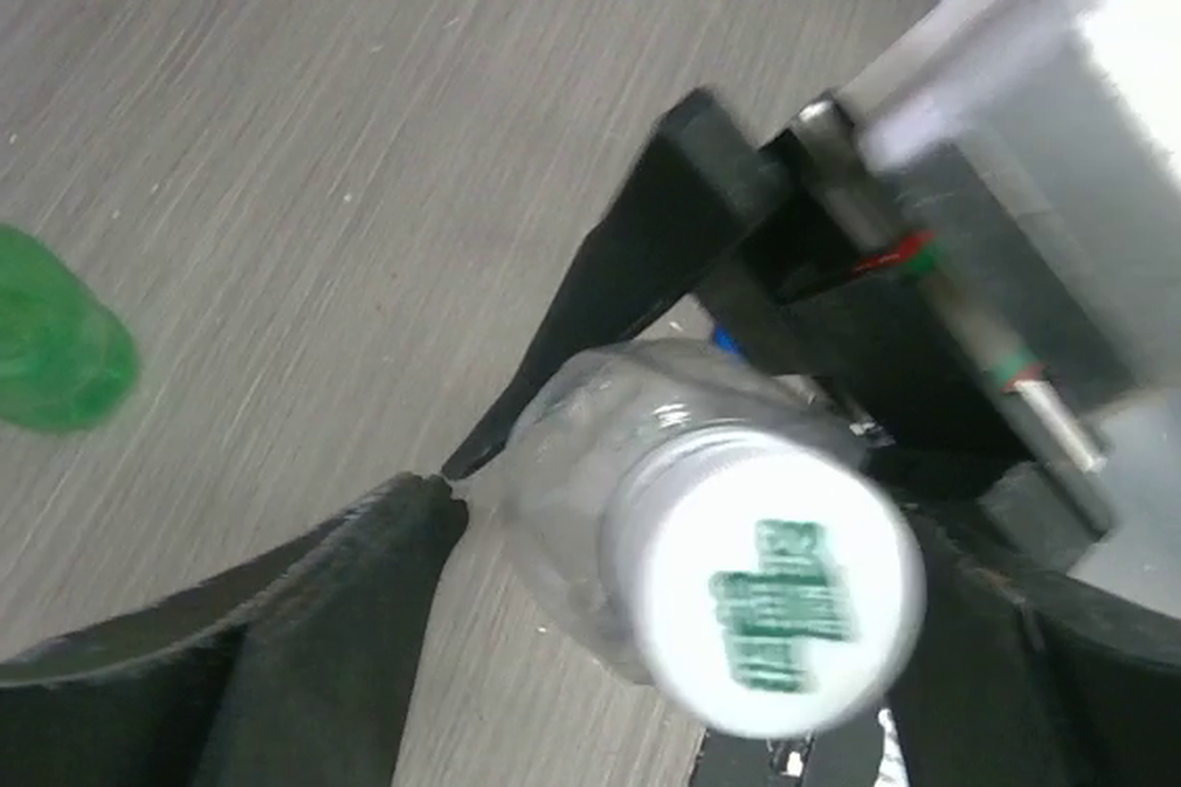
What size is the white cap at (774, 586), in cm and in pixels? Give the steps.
Actual size ≈ 3.2 cm
Endpoints: (725, 429), (819, 729)
Size in the image = √((819 − 725)² + (729 − 429)²) = 314 px
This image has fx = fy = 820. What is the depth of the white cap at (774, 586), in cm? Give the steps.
Depth = focal length × actual size / size in the image = 820 × 3.2 / 314 = 8.4 cm
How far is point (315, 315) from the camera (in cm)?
41.8
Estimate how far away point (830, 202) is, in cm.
14.0
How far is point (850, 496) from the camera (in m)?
0.083
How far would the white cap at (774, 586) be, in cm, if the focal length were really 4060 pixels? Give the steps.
Depth = focal length × actual size / size in the image = 4060 × 3.2 / 314 = 41.4 cm
